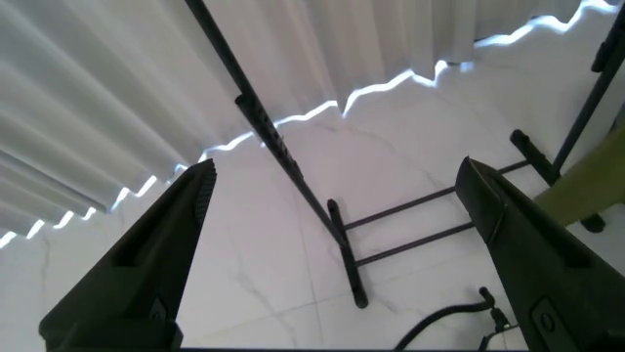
Comparing the spot at pixel <436, 200> and the spot at pixel <448, 106>, the smaller distance from the camera belongs to the spot at pixel <436, 200>.
Between the spot at pixel <227, 302> and the spot at pixel <248, 151>, the lens is nearest to the spot at pixel <227, 302>.
The distance from the camera to the spot at pixel <564, 132> is 1108 millimetres.
Seen from the camera, the spot at pixel <35, 113> lies at a depth of 1186 millimetres.
The distance separating the spot at pixel <436, 200> and the spot at pixel <35, 113> is roughly 1513 millimetres.
The spot at pixel <422, 26> lies at roughly 1232 millimetres from the camera.
distance from the spot at pixel <448, 106> to the spot at pixel <422, 26> is roughly 333 millimetres
